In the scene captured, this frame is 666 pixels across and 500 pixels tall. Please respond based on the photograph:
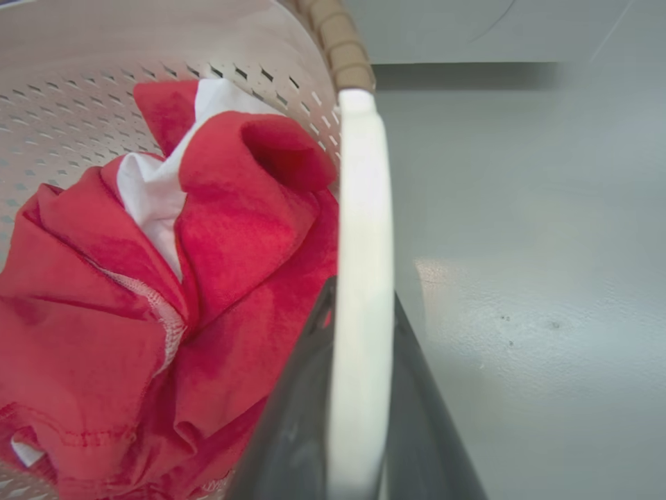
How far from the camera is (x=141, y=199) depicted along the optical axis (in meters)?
0.169

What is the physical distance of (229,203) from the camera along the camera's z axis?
0.545ft

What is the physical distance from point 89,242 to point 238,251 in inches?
2.75

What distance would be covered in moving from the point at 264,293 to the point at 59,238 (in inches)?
4.10

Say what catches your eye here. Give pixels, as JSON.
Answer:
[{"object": "strap", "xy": [359, 278]}]

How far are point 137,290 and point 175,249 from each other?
25mm

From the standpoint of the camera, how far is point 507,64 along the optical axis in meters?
0.208

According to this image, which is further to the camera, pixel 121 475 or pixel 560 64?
pixel 560 64

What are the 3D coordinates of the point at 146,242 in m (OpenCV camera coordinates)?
(-0.085, -0.003, 0.167)

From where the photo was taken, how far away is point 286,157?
171 millimetres

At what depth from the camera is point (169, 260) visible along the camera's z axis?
17.1 centimetres

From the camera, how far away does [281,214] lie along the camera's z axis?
0.167 m

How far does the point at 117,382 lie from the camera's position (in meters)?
0.142

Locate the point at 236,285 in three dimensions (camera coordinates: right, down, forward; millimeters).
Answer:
(-47, 18, 173)

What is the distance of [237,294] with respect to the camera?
0.173 m
